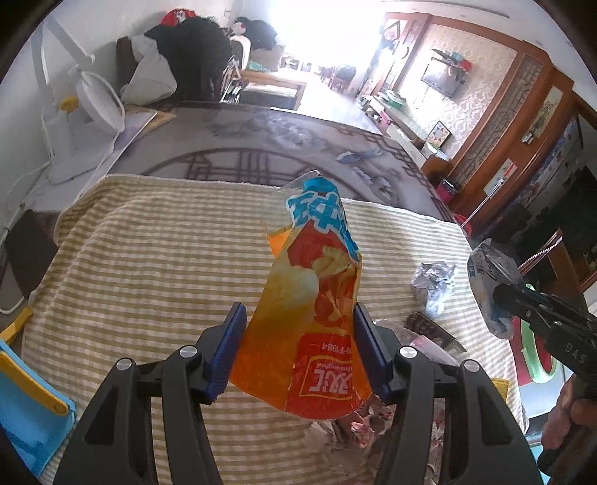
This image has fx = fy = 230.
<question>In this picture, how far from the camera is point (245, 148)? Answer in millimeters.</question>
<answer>around 361 millimeters</answer>
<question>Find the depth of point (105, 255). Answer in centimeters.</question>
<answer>around 18.2 centimeters</answer>
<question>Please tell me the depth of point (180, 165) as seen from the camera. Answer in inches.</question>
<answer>around 11.6 inches</answer>
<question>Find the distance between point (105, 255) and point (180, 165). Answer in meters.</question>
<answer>around 0.178 meters</answer>
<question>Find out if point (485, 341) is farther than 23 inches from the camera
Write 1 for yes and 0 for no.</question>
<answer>0</answer>
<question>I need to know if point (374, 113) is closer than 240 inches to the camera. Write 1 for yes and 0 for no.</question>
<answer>1</answer>
